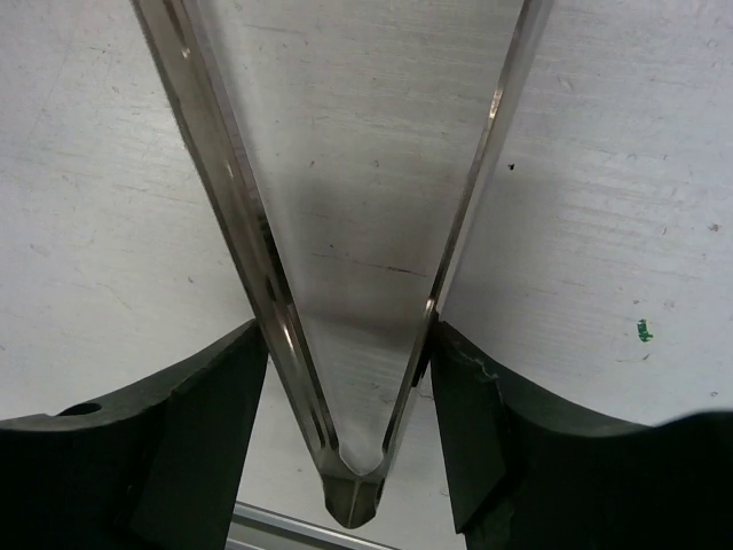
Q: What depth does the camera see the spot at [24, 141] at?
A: The depth is 14.9 cm.
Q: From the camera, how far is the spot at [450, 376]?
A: 12.0 cm, roughly.
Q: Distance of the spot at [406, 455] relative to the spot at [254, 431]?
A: 6.8 cm
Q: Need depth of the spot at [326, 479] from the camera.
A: Depth: 18.4 cm.
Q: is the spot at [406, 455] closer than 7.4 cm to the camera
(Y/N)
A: N.
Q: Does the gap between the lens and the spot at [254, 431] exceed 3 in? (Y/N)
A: Y.
